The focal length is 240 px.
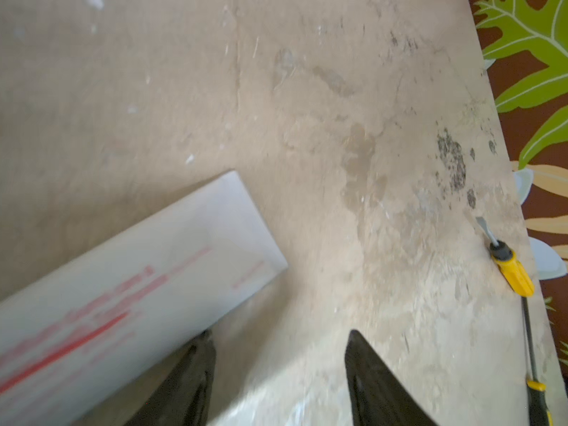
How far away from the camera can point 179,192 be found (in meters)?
0.099

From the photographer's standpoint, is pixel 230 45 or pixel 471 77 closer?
pixel 230 45

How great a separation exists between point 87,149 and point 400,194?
18.4cm

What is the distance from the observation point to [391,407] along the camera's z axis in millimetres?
61

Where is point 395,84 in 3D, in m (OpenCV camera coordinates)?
(0.090, -0.098, 0.192)

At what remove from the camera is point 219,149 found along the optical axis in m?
0.110

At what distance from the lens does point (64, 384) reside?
0.075m

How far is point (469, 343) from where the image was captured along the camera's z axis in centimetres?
20.7

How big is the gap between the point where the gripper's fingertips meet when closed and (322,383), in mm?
50

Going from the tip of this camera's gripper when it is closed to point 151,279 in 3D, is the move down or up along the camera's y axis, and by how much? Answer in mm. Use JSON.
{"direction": "up", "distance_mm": 26}

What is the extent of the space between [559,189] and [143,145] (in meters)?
0.506

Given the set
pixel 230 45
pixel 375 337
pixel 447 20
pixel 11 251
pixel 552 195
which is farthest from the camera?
pixel 552 195

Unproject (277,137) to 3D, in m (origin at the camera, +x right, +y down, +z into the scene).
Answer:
(-0.003, -0.038, 0.128)

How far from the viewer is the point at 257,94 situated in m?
0.124

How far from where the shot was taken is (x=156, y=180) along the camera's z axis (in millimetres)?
96

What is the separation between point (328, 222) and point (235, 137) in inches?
2.68

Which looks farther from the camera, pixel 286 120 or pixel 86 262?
pixel 286 120

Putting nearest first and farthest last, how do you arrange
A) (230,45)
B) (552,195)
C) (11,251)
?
1. (11,251)
2. (230,45)
3. (552,195)

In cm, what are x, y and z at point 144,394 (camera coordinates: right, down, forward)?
(-5.0, 6.1, 8.7)

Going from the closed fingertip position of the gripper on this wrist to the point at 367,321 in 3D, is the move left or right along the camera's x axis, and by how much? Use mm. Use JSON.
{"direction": "right", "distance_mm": 51}

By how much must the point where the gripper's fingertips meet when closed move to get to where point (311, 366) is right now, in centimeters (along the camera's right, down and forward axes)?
(1.4, 2.5, 2.8)

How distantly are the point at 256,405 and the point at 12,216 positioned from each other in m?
0.112

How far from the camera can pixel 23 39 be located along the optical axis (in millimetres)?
79

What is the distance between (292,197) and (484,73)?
1.128 ft

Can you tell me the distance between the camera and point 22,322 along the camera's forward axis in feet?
0.231

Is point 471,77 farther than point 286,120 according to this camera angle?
Yes

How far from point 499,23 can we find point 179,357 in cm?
53.4
